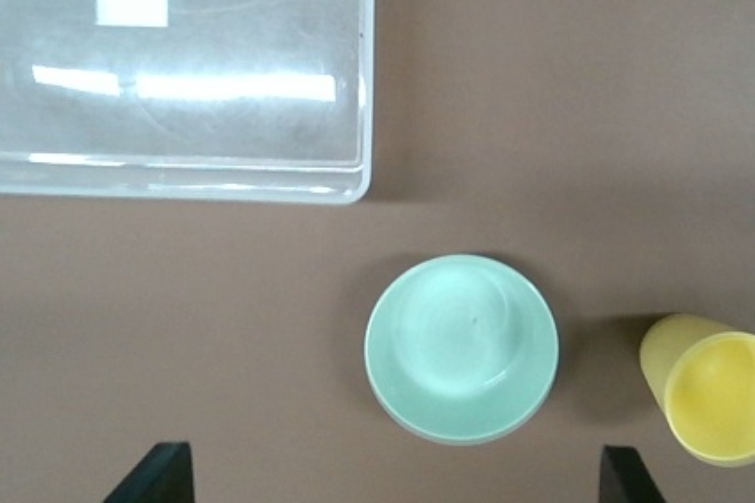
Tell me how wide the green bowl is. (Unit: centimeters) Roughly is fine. 12 centimeters
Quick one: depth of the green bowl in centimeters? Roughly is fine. 46 centimeters
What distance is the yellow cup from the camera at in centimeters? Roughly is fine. 43 centimeters
